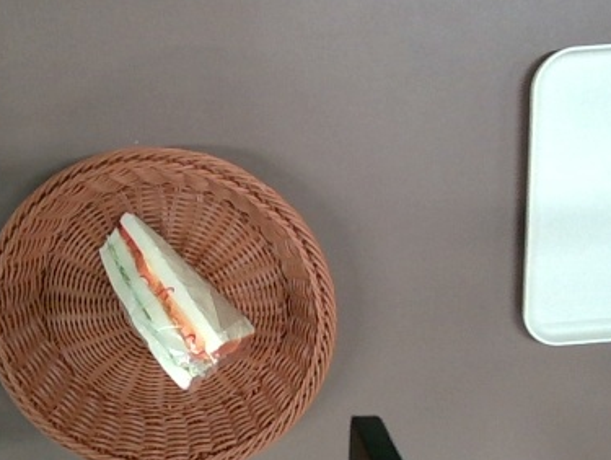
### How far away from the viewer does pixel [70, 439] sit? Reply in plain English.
Its depth is about 544 millimeters.

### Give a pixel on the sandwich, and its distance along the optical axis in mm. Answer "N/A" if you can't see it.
[170, 300], 471 millimeters

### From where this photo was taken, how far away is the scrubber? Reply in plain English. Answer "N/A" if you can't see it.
N/A

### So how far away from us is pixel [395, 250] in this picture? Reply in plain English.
It's 577 millimeters away.

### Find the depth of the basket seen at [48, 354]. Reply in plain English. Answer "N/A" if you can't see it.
Roughly 557 millimeters.

